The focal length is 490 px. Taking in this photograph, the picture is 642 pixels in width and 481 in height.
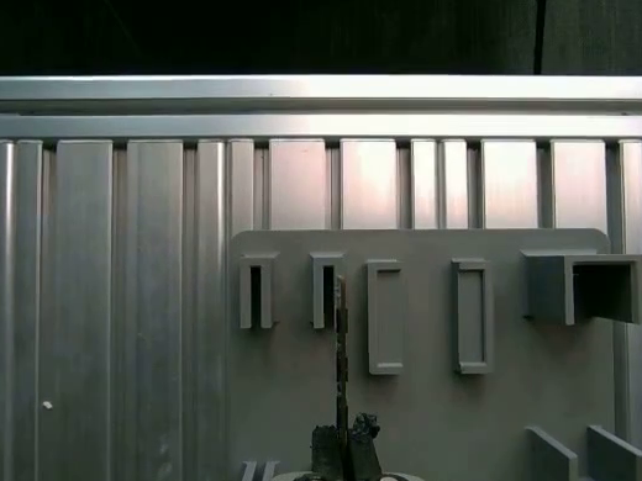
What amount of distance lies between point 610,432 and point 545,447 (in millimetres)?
47

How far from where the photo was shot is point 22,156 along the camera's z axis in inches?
10.52

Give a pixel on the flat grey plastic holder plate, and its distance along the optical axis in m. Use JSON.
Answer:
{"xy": [433, 421], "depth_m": 0.264}

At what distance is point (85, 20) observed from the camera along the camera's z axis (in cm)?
107.6

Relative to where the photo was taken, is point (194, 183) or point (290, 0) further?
point (290, 0)

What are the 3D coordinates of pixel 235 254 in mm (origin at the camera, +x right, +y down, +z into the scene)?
(-47, 8, 265)

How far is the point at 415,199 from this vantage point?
274mm

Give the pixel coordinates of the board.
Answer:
[341, 345]

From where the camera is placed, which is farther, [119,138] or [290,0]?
[290,0]

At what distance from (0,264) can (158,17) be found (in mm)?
986

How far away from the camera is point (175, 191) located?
0.884 ft

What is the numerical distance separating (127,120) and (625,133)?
11.05 inches

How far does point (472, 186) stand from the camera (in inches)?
10.99

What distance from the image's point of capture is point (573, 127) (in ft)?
0.91

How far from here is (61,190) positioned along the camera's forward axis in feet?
0.88

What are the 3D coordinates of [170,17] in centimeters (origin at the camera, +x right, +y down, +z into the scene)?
(-33.7, -50.0, 108.4)

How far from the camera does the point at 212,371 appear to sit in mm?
265

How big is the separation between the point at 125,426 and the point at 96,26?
107.5cm
